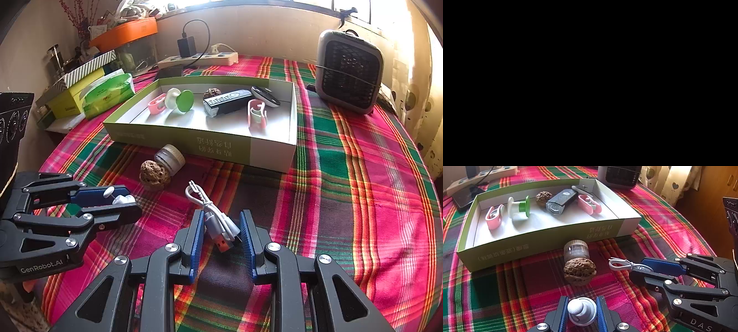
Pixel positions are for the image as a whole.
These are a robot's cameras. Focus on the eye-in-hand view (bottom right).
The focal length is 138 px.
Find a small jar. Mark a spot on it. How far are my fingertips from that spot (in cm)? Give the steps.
Where the fingertips would meet: pixel (581, 300), depth ≈ 13.1 cm
Small jar: pixel (576, 250), depth ≈ 13.8 cm
Forward = object depth - fingertip depth = 13.8 - 13.1 = 0.7 cm
Right of the fingertips ≈ -0.6 cm
Down from the fingertips ≈ -4.9 cm
Distance = sqrt(forward^2 + right^2 + down^2) = sqrt(0.7^2 + (-0.6)^2 + (-4.9)^2) = 5.0 cm
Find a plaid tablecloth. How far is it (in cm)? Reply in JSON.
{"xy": [492, 302], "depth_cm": 11.4}
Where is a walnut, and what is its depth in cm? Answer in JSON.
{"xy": [579, 270], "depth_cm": 12.5}
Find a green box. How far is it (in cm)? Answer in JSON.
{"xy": [546, 240], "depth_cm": 14.3}
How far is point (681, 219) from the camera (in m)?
0.318
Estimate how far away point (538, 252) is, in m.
0.152
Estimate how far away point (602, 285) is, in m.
0.147
